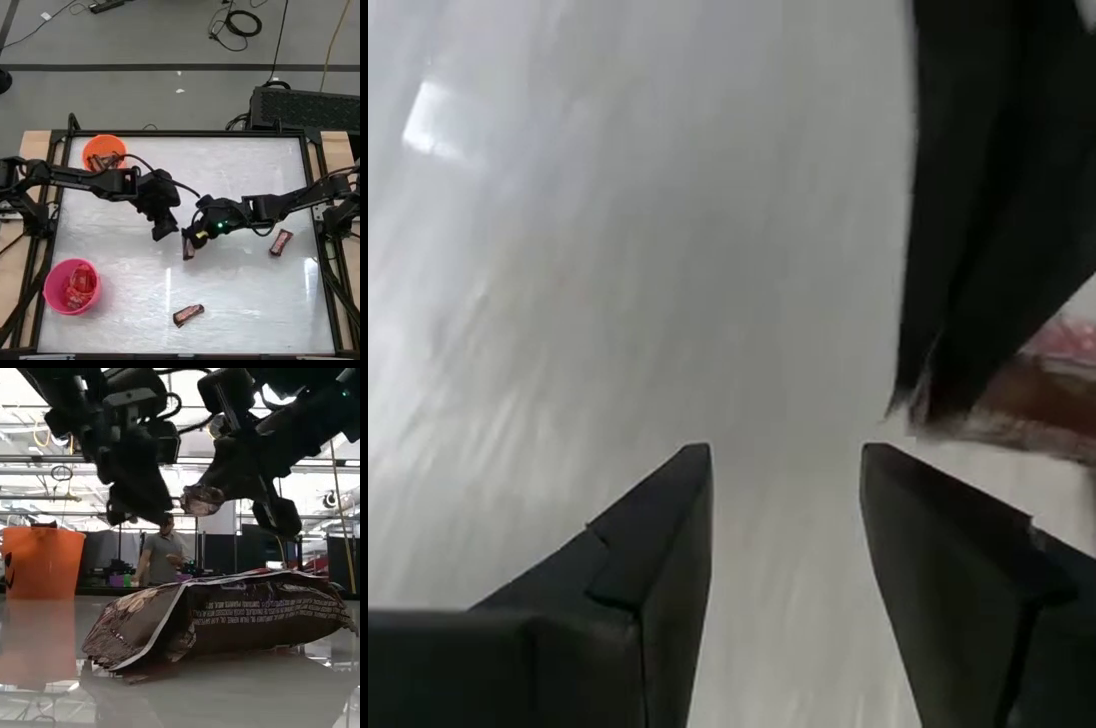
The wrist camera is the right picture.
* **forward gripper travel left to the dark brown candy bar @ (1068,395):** 2.1 centimeters
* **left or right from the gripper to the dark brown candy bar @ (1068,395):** right
